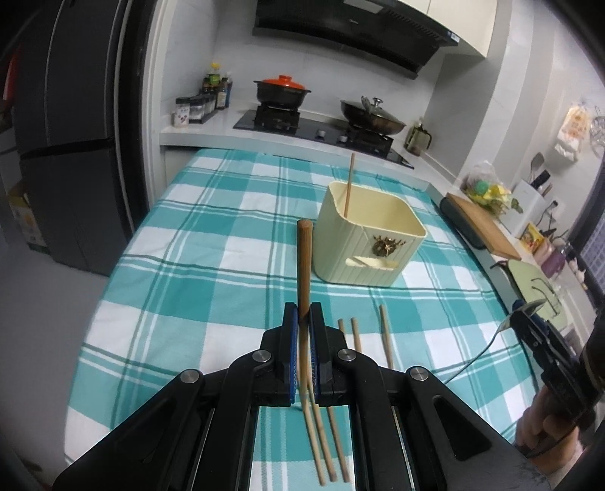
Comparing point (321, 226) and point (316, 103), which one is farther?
point (316, 103)

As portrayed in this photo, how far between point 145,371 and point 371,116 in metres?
1.012

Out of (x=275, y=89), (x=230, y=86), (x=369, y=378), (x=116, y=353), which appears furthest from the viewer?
(x=230, y=86)

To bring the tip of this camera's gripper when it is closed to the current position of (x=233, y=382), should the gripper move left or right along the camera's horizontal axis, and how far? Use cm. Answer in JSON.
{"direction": "left", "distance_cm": 2.0}

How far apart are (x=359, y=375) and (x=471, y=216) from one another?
77.8cm

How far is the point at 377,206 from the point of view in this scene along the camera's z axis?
42.1 centimetres

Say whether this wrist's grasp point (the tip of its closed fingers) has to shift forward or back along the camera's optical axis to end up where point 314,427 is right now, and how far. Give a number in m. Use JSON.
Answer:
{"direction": "forward", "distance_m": 0.079}

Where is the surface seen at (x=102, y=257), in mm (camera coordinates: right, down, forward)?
(-1017, 37, 878)

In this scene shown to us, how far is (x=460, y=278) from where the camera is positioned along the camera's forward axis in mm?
478

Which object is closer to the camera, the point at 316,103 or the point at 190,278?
the point at 190,278

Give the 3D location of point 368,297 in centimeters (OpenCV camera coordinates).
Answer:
(11.3, 7.9, 37.7)

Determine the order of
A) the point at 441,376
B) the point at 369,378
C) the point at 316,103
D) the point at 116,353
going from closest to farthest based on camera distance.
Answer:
the point at 369,378 → the point at 116,353 → the point at 441,376 → the point at 316,103

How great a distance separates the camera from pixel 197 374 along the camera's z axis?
0.206 ft

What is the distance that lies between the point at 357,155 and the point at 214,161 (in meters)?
0.491

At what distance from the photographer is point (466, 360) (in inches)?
12.11

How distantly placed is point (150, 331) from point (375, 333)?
1.046ft

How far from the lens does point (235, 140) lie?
66.9 cm

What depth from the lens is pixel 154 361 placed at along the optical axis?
21.8 cm

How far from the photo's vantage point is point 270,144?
0.691 meters

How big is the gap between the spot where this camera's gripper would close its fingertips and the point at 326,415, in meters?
0.187

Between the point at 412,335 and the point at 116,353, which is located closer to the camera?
the point at 116,353

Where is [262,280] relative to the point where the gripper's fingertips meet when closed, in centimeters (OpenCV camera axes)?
(-5.8, 1.2, 22.2)

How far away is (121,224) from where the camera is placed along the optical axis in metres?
0.761

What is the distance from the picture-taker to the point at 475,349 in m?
0.328

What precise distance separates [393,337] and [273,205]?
36.2 cm

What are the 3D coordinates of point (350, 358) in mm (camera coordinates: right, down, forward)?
(17, 38, 74)

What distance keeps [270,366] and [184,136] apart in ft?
2.584
